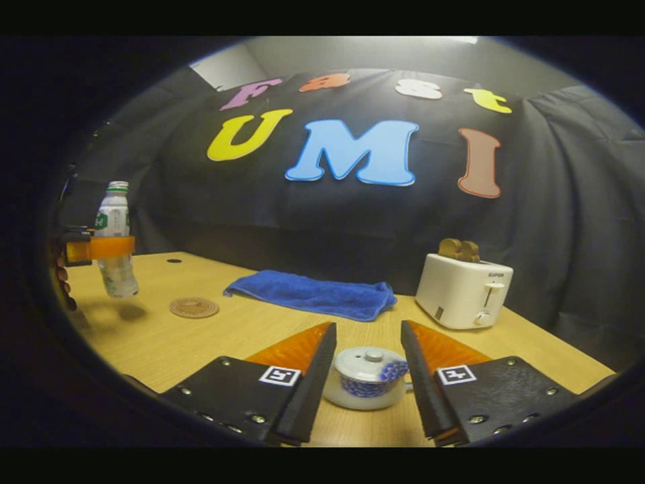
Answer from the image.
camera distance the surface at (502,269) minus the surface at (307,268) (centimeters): -36.0
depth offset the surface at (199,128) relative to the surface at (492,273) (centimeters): 44.6
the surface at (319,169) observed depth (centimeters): 58.6
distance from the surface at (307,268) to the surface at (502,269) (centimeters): 49.8
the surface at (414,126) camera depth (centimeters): 51.2
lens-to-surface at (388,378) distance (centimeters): 11.9
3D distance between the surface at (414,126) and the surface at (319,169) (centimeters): 33.0
